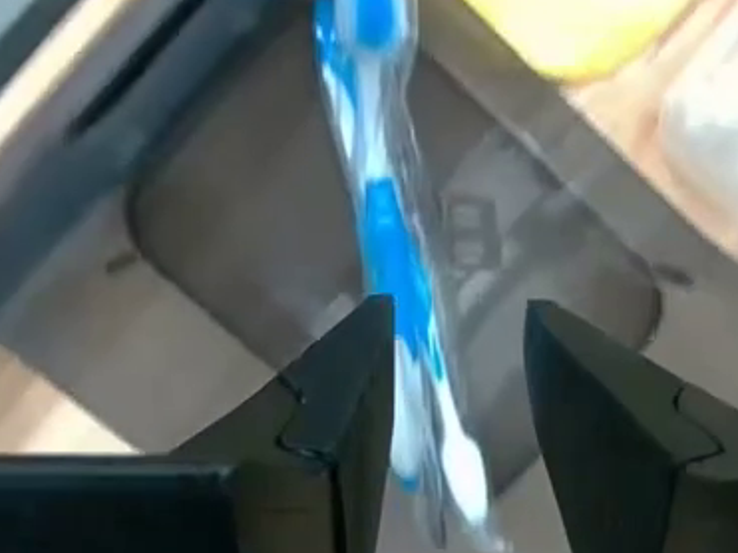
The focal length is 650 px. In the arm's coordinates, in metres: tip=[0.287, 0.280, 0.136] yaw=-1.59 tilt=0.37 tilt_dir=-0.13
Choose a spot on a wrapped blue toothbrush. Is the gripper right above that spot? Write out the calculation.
Wrapped blue toothbrush: pixel (384, 203)
Where the gripper would land: (430, 299)
Offset right in the image ~ -0.013 m
Offset up in the image ~ 0.027 m
Image right, in the arm's axes = (cos(yaw), sin(yaw)) = (cos(-1.59), sin(-1.59)) = (-0.019, -1.000)
Image up, in the arm's axes = (-sin(yaw), cos(yaw)) = (1.000, -0.019)
Move = offset right * image right + offset up * image up = -0.013 * (-0.019, -1.000) + 0.027 * (1.000, -0.019) = (0.027, 0.012) m
Target = tip + move = (0.287, 0.280) + (0.027, 0.012) = (0.314, 0.292) m
Distance to move = sqrt(0.027**2 + 0.012**2) = 0.030 m
Lined up (within 0.02 m)? 0.030 >= 0.02, so no
